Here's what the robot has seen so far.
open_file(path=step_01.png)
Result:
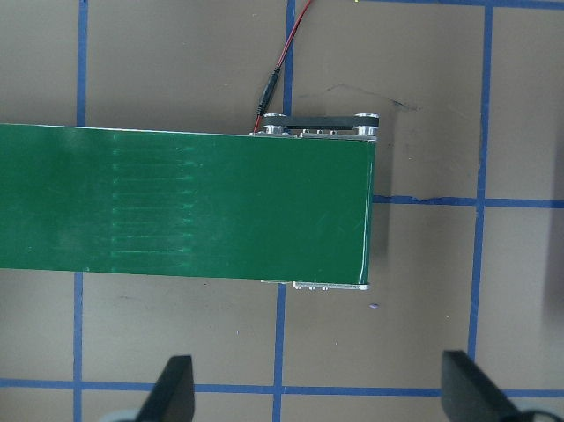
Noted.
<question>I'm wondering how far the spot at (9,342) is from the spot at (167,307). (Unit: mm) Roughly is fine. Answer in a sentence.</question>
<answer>Measured point to point, the spot at (167,307) and the spot at (9,342) are 195 millimetres apart.</answer>
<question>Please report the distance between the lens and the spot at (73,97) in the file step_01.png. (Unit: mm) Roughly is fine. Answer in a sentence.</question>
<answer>The distance from the camera to the spot at (73,97) in the file step_01.png is 476 millimetres.</answer>
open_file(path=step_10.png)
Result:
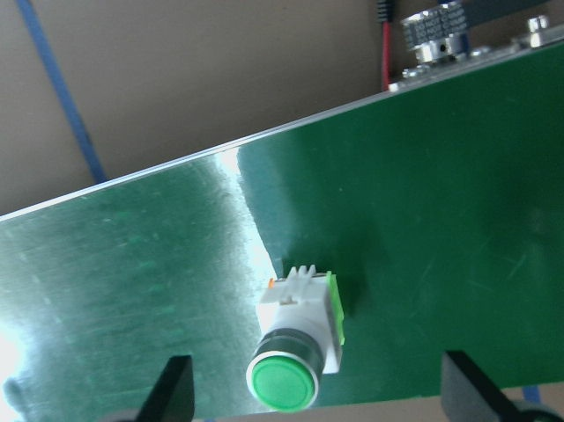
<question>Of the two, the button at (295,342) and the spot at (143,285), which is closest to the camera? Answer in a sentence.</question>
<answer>Depth-wise, of the button at (295,342) and the spot at (143,285), the nearer is the button at (295,342).</answer>
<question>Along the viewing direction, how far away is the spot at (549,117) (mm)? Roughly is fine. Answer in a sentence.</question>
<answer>Relative to the camera, the spot at (549,117) sits at a depth of 159 millimetres.</answer>
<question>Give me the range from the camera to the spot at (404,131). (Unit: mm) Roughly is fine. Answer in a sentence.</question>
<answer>The spot at (404,131) is at a depth of 173 millimetres.</answer>
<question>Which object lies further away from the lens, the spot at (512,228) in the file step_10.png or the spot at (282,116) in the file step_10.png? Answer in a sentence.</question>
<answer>Of the spot at (512,228) in the file step_10.png and the spot at (282,116) in the file step_10.png, the camera is farther from the spot at (282,116) in the file step_10.png.</answer>
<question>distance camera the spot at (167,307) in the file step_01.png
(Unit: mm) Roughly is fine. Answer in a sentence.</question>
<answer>From the lens, the spot at (167,307) in the file step_01.png is about 492 millimetres away.</answer>
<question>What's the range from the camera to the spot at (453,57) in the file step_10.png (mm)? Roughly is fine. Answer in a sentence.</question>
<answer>The camera's distance to the spot at (453,57) in the file step_10.png comes out to 181 millimetres.</answer>
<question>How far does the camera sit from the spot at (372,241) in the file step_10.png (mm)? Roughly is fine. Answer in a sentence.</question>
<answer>Relative to the camera, the spot at (372,241) in the file step_10.png sits at a depth of 192 millimetres.</answer>
